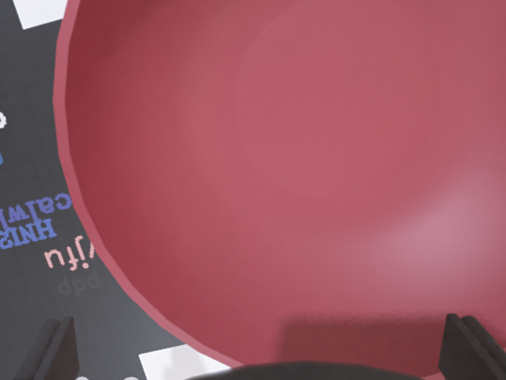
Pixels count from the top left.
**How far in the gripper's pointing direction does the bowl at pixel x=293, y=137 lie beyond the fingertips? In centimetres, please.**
6.3 centimetres from the fingertips.

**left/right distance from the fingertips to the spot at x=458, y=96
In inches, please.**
Approximately 2.9 inches to the right.

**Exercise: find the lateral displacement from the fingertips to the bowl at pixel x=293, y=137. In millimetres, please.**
About 17 millimetres to the right.

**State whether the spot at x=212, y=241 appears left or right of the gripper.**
Left, judging by the image.

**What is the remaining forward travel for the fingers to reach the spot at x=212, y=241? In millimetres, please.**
Estimated 49 millimetres.

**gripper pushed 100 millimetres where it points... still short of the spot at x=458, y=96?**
No.

